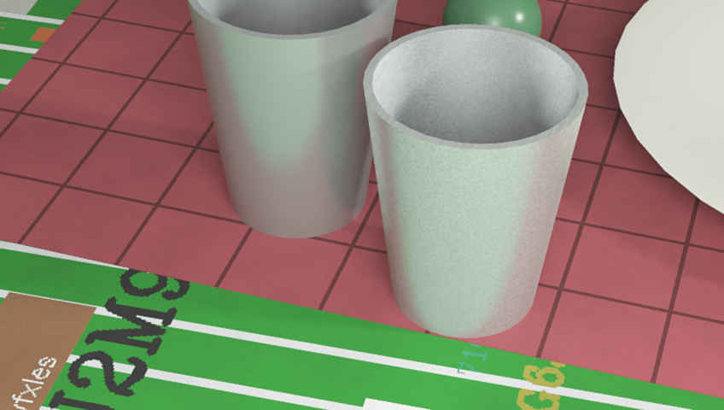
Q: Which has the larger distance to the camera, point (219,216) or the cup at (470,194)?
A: point (219,216)
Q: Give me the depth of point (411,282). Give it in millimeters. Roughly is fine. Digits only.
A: 539
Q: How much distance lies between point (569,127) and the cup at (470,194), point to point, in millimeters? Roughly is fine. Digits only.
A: 38
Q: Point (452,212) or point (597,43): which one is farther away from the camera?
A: point (597,43)
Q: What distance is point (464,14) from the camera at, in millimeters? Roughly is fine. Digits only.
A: 655
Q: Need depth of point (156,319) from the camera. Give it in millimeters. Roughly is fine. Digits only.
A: 555
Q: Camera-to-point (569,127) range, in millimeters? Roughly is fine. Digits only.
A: 495
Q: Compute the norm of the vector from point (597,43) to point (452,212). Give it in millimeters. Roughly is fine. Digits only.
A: 222
